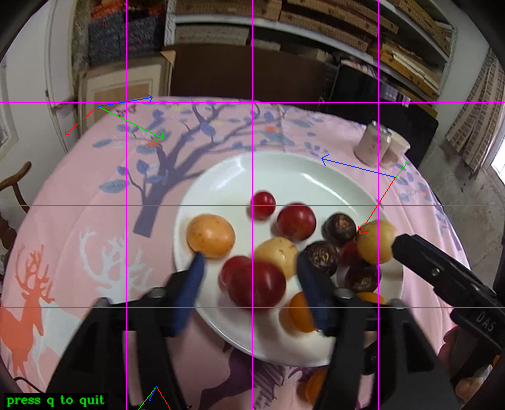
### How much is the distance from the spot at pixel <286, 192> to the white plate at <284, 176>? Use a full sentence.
In the real scene, the spot at pixel <286, 192> and the white plate at <284, 176> are separated by 2.5 centimeters, point to point.

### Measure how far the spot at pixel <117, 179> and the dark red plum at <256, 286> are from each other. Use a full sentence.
The Euclidean distance from the spot at pixel <117, 179> to the dark red plum at <256, 286> measures 23.2 centimeters.

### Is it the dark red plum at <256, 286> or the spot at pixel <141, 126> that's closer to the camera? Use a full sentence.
When the dark red plum at <256, 286> and the spot at pixel <141, 126> are compared by distance to the camera, the closer is the dark red plum at <256, 286>.

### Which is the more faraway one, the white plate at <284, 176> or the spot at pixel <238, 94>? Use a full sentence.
Between the white plate at <284, 176> and the spot at pixel <238, 94>, the object deeper in the scene is the spot at pixel <238, 94>.

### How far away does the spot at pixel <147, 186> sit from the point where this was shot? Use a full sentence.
The z-distance from the camera to the spot at pixel <147, 186> is 22.8 centimeters.

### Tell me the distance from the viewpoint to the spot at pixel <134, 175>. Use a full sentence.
Looking through the camera, the spot at pixel <134, 175> is about 23.5 centimeters away.

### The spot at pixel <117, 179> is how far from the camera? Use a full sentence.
Along the camera's viewing axis, the spot at pixel <117, 179> is 22.4 centimeters out.

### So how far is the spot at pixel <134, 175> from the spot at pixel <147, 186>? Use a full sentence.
The real-world distance between the spot at pixel <134, 175> and the spot at pixel <147, 186> is approximately 3.2 centimeters.

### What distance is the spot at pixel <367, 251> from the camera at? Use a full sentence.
The photo places the spot at pixel <367, 251> at a depth of 14.9 centimeters.

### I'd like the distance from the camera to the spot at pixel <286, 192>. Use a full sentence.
Seen from the camera, the spot at pixel <286, 192> lies at a depth of 25.0 centimeters.

